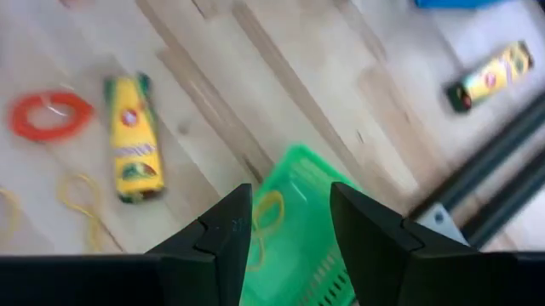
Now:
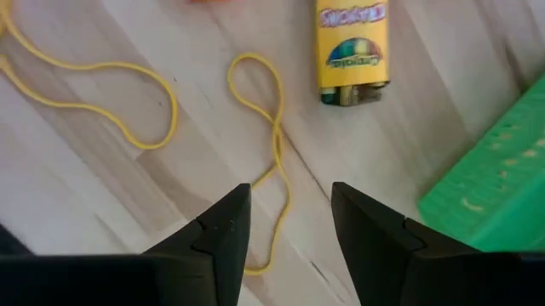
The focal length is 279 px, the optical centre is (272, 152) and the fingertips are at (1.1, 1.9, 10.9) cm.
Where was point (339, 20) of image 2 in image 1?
[125, 154]
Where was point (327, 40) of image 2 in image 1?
[119, 165]
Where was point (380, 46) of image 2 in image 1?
[153, 168]
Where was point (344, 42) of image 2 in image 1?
[129, 166]
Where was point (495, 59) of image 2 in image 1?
[241, 168]
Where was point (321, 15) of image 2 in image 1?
[116, 151]
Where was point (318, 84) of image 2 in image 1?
[117, 191]
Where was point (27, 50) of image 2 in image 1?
out of view
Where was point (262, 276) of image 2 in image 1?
out of view
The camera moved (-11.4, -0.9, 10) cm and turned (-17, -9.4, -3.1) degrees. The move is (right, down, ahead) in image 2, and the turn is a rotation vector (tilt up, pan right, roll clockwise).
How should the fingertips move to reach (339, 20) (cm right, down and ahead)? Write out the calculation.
Same point in image 1: (125, 154)
Lens distortion: small
Without the rotation = (125, 154) rotated by (17, 9.4, 3.1) degrees = (177, 65)
Parallax in x = 177 - 339 = -162 px
Pixels from centre = 177 - 272 = -95 px
Depth = (focal length * move right - pixels from centre * move ahead) / parallax = (279 * (-11.4) - (-95) * 10) / (-162) = (-3180.6 - (-950)) / (-162) = -2230.6 / (-162) = 13.8 cm
Right of the camera = (x - centre x) * depth / focal length = (339 - 272) * 13.8 / 279 = 3.3 cm
Down from the camera = (y - centre y) * depth / focal length = (20 - 152) * 13.8 / 279 = -6.5 cm
From the fingertips = (right, down, depth) - fingertips = (3.3, -6.5, 13.8) - (1.1, 1.9, 10.9) = (2.2, -8.4, 2.9) cm
Between the fingers? no
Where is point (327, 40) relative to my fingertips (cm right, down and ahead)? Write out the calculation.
Same point in image 1: (119, 165)
Lens distortion: small
Without the rotation = (119, 165) rotated by (17, 9.4, 3.1) degrees = (172, 76)
Parallax in x = 172 - 327 = -155 px
Pixels from centre = 172 - 272 = -100 px
Depth = (focal length * move right - pixels from centre * move ahead) / parallax = (279 * (-11.4) - (-100) * 10) / (-155) = (-3180.6 - (-1000)) / (-155) = -2180.6 / (-155) = 14.1 cm
Right of the camera = (x - centre x) * depth / focal length = (327 - 272) * 14.1 / 279 = 2.8 cm
Down from the camera = (y - centre y) * depth / focal length = (40 - 152) * 14.1 / 279 = -5.7 cm
From the fingertips = (right, down, depth) - fingertips = (2.8, -5.7, 14.1) - (1.1, 1.9, 10.9) = (1.7, -7.6, 3.2) cm
Between the fingers? no
